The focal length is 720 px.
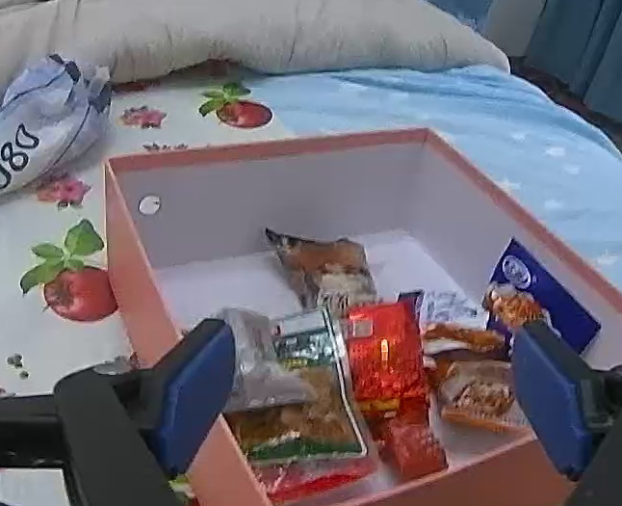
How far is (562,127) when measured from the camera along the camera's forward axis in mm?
1009

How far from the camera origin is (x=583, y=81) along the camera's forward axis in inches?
95.55

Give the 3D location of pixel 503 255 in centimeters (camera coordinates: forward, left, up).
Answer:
(59.4, -16.1, -0.4)

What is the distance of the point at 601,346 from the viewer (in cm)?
50.5

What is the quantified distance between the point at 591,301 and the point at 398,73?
594mm

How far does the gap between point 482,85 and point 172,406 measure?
1.014 m

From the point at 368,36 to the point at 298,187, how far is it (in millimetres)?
444

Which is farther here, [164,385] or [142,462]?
[164,385]

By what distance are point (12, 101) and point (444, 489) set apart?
0.523m

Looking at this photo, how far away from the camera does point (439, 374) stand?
1.730 feet

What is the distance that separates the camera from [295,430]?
18.07 inches

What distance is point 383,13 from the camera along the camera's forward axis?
104.1 cm

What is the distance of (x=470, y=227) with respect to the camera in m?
0.634

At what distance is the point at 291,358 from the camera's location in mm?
523

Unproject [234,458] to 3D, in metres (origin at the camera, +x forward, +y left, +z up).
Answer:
(0.349, 0.039, -0.102)

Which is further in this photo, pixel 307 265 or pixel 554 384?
pixel 307 265

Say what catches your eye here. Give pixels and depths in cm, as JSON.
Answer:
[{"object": "bed", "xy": [570, 161], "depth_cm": 92.8}]

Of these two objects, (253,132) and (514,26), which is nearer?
(253,132)
